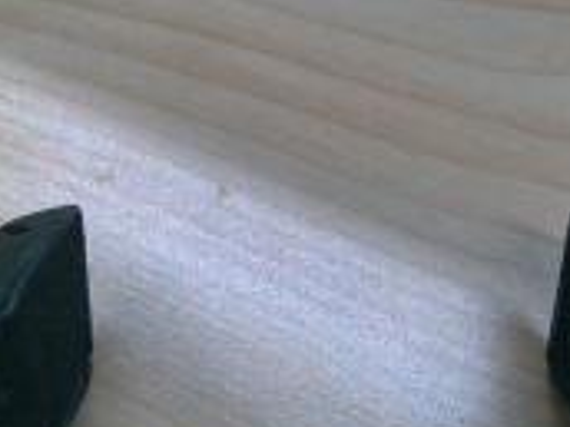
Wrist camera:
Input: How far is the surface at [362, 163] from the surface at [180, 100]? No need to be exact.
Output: 0.03m
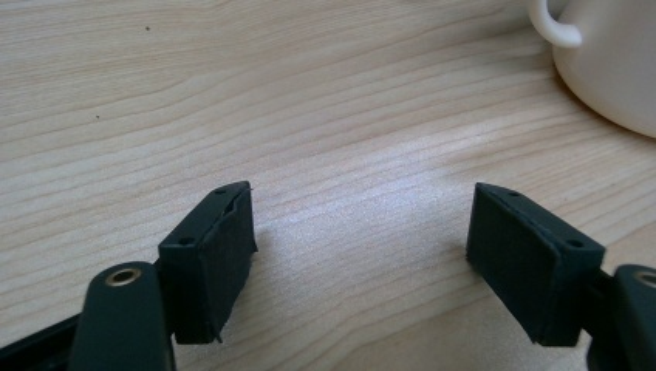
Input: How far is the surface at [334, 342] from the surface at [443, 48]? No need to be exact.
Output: 0.13m
